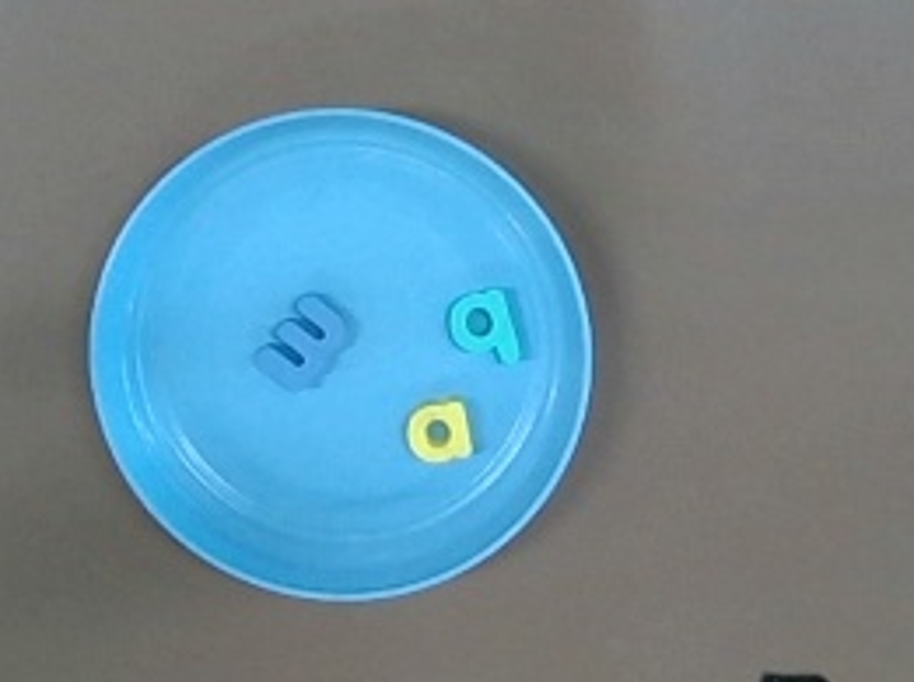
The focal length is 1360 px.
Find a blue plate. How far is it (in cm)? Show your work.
Pixel: (218, 463)
Endpoints: (89, 354), (593, 354)
Apparent size = 593 - 89 = 504 px
Actual size ≈ 19.9 cm
Depth = focal length · actual size / apparent size = 1360 · 19.9 / 504 = 53.7 cm
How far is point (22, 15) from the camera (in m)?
0.548
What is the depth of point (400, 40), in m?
0.544
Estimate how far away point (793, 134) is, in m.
0.543
